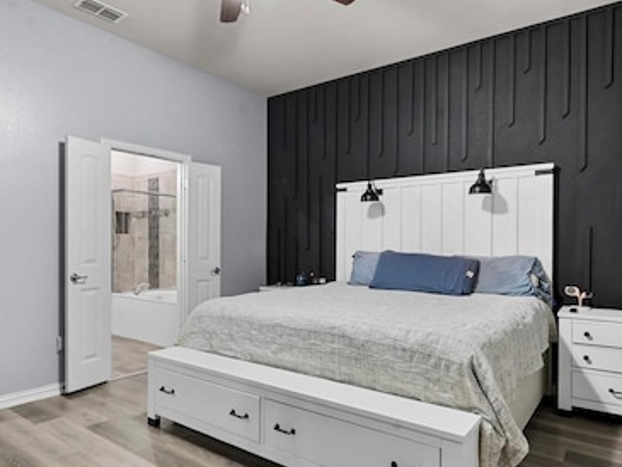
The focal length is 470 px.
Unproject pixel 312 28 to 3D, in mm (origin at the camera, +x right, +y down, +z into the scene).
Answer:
(5, -1588, 3672)

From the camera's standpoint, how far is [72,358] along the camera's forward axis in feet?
10.9

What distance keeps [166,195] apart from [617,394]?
200 inches

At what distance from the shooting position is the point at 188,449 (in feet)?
8.00

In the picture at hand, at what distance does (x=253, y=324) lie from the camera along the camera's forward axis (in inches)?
99.4

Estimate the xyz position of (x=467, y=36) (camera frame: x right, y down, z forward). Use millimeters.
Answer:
(1249, -1572, 3839)

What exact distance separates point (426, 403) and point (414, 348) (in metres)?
0.22

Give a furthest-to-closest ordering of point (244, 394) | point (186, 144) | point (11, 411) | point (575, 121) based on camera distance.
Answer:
point (186, 144) > point (575, 121) > point (11, 411) > point (244, 394)

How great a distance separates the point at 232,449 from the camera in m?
2.46

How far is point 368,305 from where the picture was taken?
276cm

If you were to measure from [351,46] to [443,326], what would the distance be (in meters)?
2.78

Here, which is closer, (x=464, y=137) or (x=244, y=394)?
(x=244, y=394)

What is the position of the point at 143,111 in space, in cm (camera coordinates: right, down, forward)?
(-145, -104, 400)

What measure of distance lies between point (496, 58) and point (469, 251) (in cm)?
156

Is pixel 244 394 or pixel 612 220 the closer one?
pixel 244 394

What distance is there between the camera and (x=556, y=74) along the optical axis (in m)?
3.58

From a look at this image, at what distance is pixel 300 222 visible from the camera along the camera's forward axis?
5.04m

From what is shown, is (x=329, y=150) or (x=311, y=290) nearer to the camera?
(x=311, y=290)

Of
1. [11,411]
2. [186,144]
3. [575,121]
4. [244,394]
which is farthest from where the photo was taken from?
[186,144]

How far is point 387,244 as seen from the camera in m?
4.28

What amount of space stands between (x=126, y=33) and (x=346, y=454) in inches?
139

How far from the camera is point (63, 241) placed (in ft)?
11.1

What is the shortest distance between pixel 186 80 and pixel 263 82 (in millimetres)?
847
